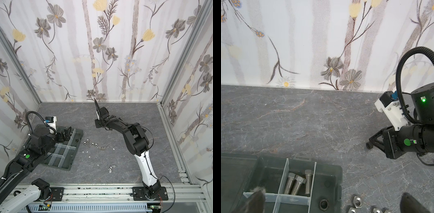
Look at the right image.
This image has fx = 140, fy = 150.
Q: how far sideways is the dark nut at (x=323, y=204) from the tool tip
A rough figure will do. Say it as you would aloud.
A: Left sixteen millimetres.
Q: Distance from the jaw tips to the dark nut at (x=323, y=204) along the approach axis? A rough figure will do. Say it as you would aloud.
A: One hundred thirty-eight millimetres.
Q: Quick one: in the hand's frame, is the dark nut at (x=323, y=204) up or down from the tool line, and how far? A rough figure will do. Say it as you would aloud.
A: Down two hundred fifteen millimetres.
